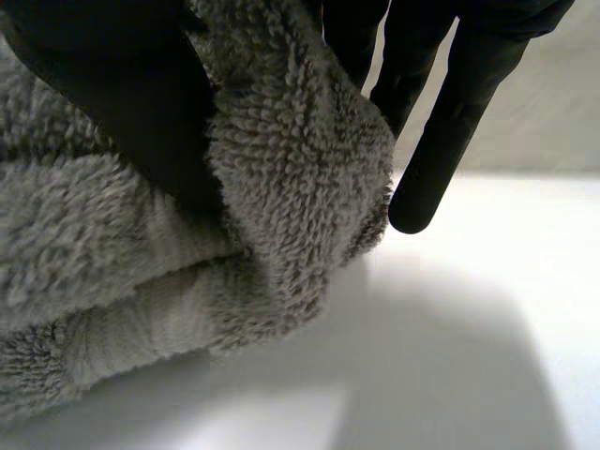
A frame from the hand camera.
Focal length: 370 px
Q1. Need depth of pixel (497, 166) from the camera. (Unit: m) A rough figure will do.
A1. 0.52

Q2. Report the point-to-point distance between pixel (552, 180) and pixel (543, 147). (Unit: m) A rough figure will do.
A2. 0.06

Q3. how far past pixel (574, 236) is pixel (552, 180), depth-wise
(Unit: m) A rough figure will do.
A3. 0.20

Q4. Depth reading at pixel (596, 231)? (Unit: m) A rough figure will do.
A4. 0.27

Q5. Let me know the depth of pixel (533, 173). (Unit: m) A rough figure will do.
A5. 0.50

